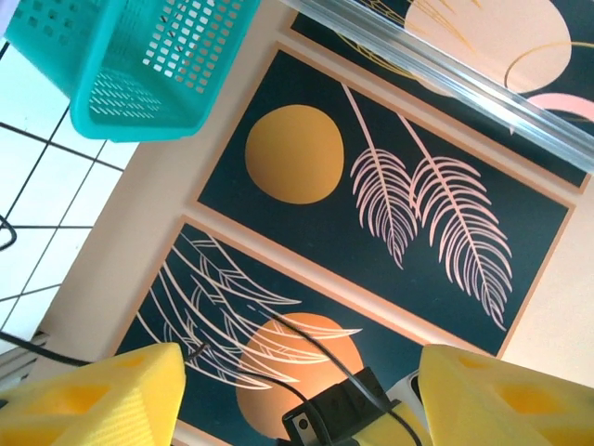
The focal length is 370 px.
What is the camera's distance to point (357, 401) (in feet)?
0.769

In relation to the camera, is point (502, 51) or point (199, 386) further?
point (199, 386)

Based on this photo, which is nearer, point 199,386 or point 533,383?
point 533,383

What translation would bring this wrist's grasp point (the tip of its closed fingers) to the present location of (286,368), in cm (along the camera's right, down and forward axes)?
(-1.7, 21.9, 55.4)

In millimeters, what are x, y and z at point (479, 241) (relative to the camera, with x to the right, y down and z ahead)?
(337, 29, 668)

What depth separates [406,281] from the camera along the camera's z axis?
66.1 cm

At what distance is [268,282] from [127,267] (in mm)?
245

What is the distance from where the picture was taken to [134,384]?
7.1 centimetres

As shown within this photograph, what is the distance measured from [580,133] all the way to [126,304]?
33.36 inches

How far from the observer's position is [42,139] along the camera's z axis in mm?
370

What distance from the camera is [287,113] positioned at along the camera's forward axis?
2.148 ft

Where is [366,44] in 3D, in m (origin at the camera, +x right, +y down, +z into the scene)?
(0.127, -0.323, 0.652)

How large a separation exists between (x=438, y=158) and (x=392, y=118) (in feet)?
0.366

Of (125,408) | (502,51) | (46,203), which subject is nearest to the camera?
(125,408)

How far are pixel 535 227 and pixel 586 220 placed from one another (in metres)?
0.098

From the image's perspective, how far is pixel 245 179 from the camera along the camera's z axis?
649mm

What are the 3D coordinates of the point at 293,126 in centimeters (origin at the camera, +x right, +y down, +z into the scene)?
(-0.3, -17.5, 65.5)

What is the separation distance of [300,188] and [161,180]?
0.243 meters

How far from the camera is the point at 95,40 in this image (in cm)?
21.4

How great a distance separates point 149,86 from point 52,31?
202 mm

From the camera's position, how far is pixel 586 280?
677mm

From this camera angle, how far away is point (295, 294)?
651 mm

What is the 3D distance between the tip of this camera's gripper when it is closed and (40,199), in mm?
437

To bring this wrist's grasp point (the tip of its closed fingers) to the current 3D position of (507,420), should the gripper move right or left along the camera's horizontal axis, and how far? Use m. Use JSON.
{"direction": "right", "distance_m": 0.033}

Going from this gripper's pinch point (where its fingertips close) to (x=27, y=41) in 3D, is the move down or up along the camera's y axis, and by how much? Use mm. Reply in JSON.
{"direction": "up", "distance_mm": 156}

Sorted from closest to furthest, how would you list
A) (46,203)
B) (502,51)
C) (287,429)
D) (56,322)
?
(287,429), (46,203), (502,51), (56,322)

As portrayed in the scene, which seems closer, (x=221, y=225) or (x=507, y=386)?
(x=507, y=386)
